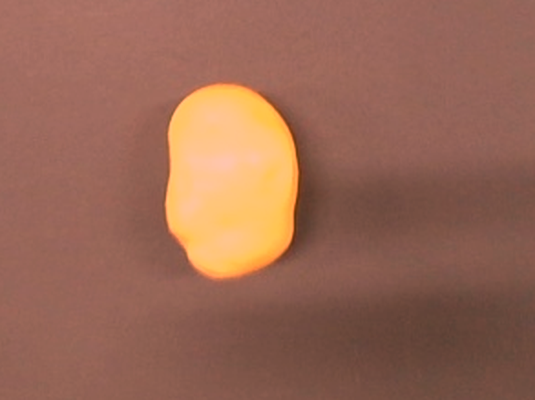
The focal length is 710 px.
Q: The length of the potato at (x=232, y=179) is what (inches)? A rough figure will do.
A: It comes to about 4 in.
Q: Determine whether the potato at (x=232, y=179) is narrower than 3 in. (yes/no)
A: yes
